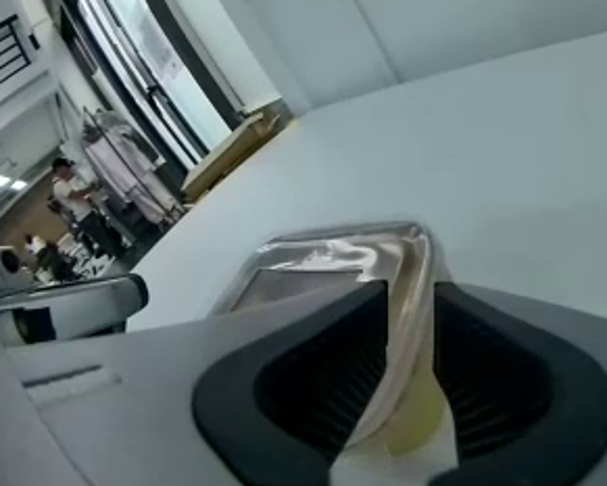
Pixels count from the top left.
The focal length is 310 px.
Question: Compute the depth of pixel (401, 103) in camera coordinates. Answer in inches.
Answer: 18.5 inches

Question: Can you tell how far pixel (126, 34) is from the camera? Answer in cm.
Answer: 198.6 centimetres

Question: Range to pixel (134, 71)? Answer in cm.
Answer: 222.9 centimetres

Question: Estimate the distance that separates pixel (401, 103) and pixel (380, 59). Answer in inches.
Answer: 7.3 inches

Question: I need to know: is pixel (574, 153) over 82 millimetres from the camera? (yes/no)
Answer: yes

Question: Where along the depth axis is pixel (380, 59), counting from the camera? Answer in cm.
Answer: 57.1 centimetres

